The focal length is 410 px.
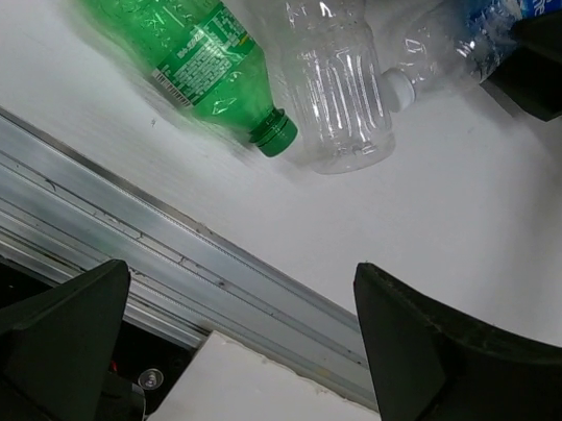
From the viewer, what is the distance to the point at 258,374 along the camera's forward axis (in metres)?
0.366

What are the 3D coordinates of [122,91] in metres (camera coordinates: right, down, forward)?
(-0.108, -0.082, 0.275)

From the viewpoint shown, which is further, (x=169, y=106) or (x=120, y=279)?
(x=169, y=106)

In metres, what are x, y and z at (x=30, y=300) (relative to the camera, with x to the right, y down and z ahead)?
(-0.063, 0.023, 0.098)

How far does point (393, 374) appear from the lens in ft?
0.359

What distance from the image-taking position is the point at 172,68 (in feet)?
0.792

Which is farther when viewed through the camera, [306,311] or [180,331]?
[306,311]

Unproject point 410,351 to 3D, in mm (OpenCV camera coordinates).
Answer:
(31, 34, 99)

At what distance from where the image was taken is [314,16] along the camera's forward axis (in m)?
0.272

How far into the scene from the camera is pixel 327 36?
10.94 inches

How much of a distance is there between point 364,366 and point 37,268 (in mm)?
315

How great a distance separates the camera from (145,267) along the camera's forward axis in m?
0.313

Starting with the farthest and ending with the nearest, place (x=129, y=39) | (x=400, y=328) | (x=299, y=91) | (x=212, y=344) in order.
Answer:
(x=212, y=344) > (x=299, y=91) > (x=129, y=39) > (x=400, y=328)

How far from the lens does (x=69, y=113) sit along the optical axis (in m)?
0.267

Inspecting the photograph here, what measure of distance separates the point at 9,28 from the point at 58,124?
2.44 inches

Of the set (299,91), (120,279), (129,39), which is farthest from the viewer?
(299,91)

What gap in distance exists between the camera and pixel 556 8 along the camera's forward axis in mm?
318

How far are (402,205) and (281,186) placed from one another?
0.122 metres

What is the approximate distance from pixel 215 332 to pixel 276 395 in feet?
0.310

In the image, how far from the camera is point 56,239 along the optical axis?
28.5 cm

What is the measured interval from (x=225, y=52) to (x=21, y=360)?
0.202m

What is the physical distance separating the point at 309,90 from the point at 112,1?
0.470 feet

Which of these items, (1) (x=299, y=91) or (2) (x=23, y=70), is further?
(1) (x=299, y=91)
